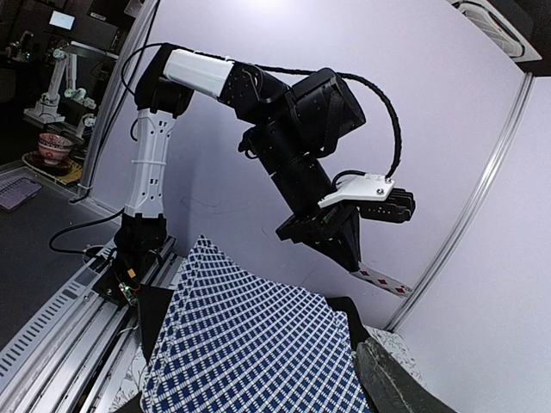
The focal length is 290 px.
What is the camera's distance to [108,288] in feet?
1.535

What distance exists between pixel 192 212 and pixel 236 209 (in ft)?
0.382

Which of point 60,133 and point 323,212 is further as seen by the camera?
point 60,133

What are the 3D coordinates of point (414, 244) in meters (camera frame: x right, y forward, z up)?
(0.400, 0.786, -0.116)

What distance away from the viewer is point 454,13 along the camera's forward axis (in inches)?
22.95

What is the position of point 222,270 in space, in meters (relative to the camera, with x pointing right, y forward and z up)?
(-0.023, 0.121, -0.028)

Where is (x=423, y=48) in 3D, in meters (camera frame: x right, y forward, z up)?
(0.378, 0.620, 0.405)

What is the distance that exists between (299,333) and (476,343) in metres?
0.709

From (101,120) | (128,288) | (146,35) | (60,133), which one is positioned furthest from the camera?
(60,133)

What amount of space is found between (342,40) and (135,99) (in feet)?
1.589

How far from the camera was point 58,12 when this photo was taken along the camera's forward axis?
102.67 inches

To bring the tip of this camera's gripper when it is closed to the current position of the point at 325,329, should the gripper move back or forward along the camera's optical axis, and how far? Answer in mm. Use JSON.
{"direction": "forward", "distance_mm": 18}

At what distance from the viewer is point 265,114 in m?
0.311

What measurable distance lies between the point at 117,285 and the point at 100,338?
127 millimetres

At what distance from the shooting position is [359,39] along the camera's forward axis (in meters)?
0.617

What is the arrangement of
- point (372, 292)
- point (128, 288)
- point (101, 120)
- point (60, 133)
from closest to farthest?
1. point (128, 288)
2. point (101, 120)
3. point (372, 292)
4. point (60, 133)

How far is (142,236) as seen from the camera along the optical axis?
48.2 cm

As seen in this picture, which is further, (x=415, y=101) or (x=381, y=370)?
(x=415, y=101)

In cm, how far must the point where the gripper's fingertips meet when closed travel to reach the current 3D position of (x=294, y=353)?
0.5

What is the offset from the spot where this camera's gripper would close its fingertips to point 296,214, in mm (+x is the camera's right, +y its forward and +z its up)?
(20, 233, 42)

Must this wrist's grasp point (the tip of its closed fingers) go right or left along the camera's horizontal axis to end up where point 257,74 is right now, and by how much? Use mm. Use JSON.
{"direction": "left", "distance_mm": 23}

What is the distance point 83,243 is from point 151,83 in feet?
1.231

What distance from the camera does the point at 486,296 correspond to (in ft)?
1.913

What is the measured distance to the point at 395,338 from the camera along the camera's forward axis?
2.564 feet

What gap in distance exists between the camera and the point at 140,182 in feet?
1.556

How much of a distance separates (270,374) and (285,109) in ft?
0.855

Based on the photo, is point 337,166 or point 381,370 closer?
point 381,370
